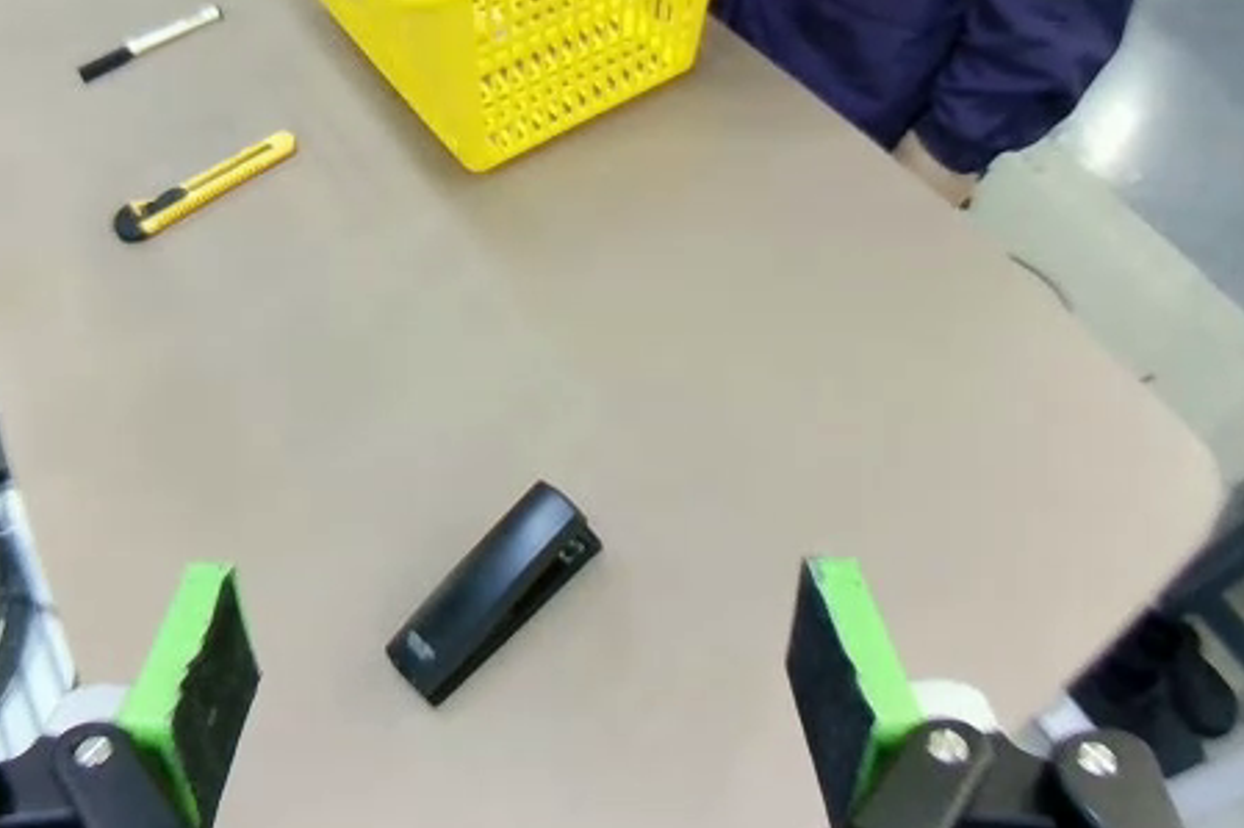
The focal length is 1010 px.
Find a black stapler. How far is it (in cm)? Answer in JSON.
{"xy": [541, 544], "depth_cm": 45.3}
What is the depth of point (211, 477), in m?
0.553
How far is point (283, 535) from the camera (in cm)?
52.5
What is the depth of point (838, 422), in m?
0.525
